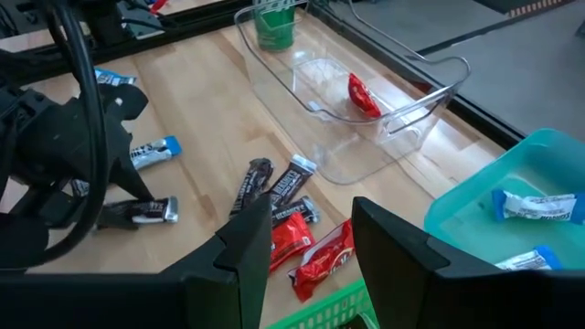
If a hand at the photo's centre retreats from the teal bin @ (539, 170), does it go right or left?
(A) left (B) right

(A) left

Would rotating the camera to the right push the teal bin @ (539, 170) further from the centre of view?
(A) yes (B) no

(B) no

